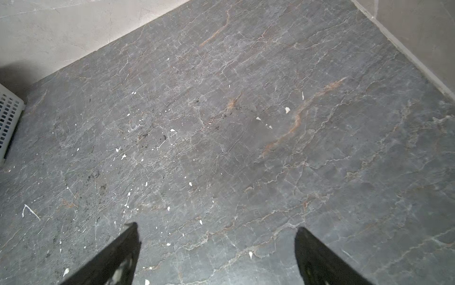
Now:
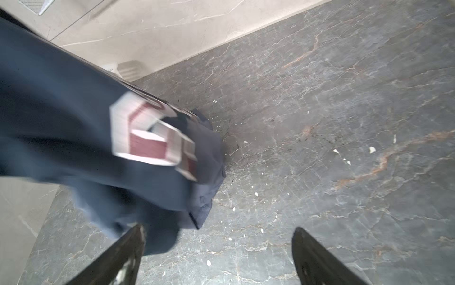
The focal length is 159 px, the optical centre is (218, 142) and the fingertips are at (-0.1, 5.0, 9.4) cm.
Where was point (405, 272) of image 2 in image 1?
[327, 215]
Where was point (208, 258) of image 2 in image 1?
[146, 277]
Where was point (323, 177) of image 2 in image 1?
[251, 146]
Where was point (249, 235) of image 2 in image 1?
[188, 232]
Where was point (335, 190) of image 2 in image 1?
[263, 157]
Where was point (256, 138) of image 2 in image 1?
[183, 123]
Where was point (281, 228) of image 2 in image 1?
[219, 212]
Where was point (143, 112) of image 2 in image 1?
out of view
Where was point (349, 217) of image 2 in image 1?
[277, 179]
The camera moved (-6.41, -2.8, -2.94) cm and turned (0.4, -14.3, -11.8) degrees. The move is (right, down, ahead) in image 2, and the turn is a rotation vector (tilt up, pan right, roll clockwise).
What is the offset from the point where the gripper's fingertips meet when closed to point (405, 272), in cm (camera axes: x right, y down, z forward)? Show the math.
In image 1: (327, 215)
Lens distortion: small
Without the rotation = (327, 215) rotated by (-0.4, 14.3, 11.8) degrees = (375, 264)
Parallax in x = 375 − 405 = -30 px
Pixels from centre = 375 − 218 = 157 px
Depth = (focal length × move right − pixels from centre × move ahead) ÷ parallax = (159 × (-6.41) − 157 × (-2.94)) ÷ (-30) = (-1019.19 − (-461.58)) ÷ (-30) = -557.61 ÷ (-30) = 18.6 cm
Right of the camera ≈ 21.9 cm
Down from the camera ≈ 14.1 cm
From the fingertips = (right, down, depth) − fingertips = (21.9, 14.1, 18.6) − (-0.1, 5.0, 9.4) = (22.0, 9.1, 9.2) cm
Would the fingertips close on that exact spot? no
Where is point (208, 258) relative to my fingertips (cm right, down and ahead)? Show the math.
In image 1: (146, 277)
Lens distortion: small
Without the rotation = (146, 277) rotated by (-0.4, 14.3, 11.8) degrees = (166, 254)
Parallax in x = 166 − 208 = -42 px
Pixels from centre = 166 − 218 = -52 px
Depth = (focal length × move right − pixels from centre × move ahead) ÷ parallax = (159 × (-6.41) − (-52) × (-2.94)) ÷ (-42) = (-1019.19 − 152.88) ÷ (-42) = -1172.07 ÷ (-42) = 27.9 cm
Right of the camera ≈ -1.7 cm
Down from the camera ≈ 19.1 cm
From the fingertips = (right, down, depth) − fingertips = (-1.7, 19.1, 27.9) − (-0.1, 5.0, 9.4) = (-1.6, 14.1, 18.5) cm
Would the fingertips close on that exact spot? no
